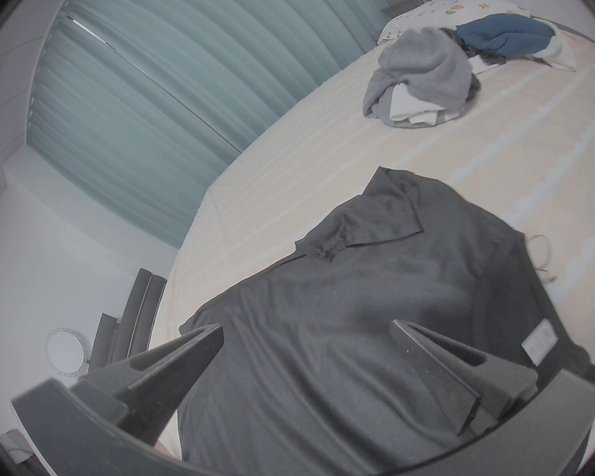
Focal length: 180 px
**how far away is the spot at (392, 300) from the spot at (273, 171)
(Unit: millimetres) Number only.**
485

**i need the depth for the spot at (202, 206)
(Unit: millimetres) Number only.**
1099

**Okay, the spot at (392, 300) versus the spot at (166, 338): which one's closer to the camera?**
spot at (392, 300)

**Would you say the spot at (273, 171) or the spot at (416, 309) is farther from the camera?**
spot at (273, 171)

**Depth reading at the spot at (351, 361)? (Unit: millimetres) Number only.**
147

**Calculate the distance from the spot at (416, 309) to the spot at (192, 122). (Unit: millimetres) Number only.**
1656

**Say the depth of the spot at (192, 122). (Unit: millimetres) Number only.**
1147

